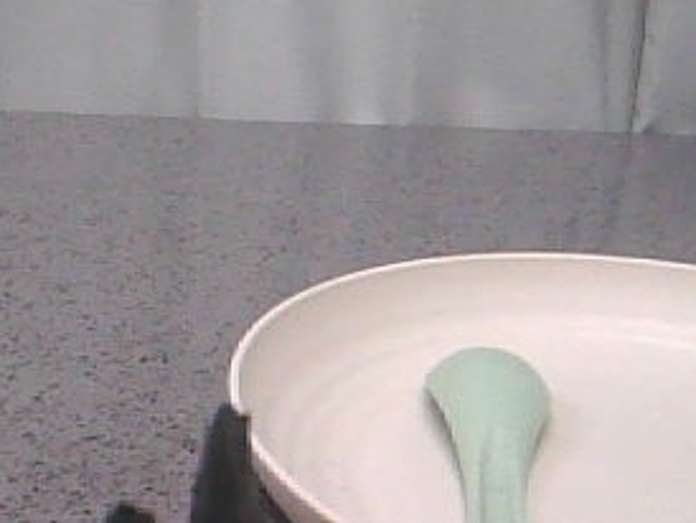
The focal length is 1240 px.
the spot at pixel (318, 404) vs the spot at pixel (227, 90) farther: the spot at pixel (227, 90)
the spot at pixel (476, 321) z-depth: 416 mm
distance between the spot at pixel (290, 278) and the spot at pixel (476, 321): 100 mm
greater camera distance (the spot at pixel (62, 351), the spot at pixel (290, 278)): the spot at pixel (290, 278)
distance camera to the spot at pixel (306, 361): 366 mm
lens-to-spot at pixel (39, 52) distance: 738 mm
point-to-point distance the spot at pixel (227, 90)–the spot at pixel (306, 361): 417 mm
